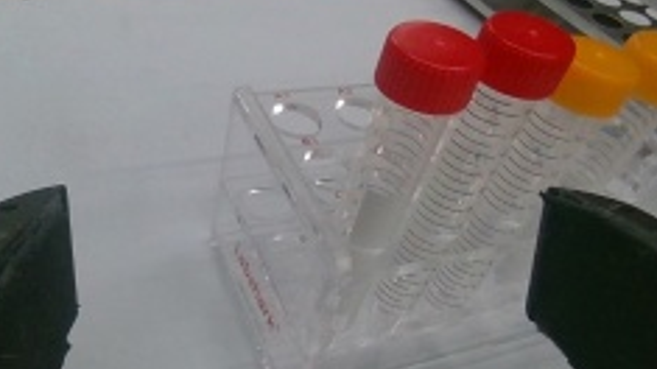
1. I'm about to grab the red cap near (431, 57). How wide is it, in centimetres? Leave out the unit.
2.0
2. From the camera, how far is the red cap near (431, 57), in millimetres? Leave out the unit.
121
